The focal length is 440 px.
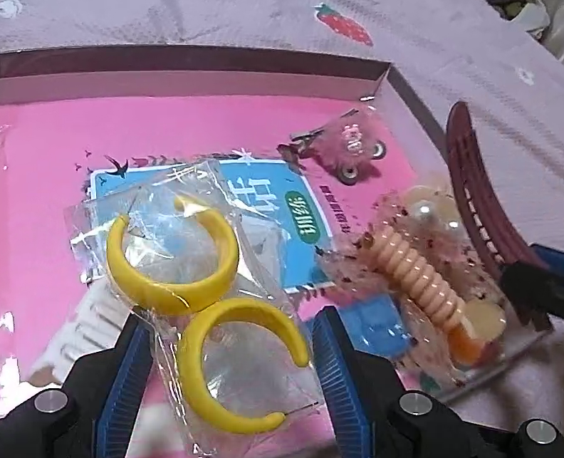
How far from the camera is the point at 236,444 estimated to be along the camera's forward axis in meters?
0.118

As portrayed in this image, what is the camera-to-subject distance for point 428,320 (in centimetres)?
19.7

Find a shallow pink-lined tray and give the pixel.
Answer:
(161, 63)

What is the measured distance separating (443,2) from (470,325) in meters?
0.541

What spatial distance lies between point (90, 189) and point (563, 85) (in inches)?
24.69

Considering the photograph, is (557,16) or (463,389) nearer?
(463,389)

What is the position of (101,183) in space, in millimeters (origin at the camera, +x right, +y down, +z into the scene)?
(-94, -24, 214)

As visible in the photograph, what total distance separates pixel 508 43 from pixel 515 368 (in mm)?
514

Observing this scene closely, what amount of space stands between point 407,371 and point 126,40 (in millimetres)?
275

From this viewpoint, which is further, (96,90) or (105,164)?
(96,90)

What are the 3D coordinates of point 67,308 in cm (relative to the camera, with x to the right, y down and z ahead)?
(-9.2, 3.5, 17.2)

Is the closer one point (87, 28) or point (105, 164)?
point (105, 164)

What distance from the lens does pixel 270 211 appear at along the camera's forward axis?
23.4cm

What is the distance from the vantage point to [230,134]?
0.263m

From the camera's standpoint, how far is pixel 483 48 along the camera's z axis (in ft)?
1.608

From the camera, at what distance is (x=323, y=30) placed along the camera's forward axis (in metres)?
0.372

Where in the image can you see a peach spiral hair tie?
(428, 284)

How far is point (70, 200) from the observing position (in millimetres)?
202

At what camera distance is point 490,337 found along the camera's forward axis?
186 millimetres
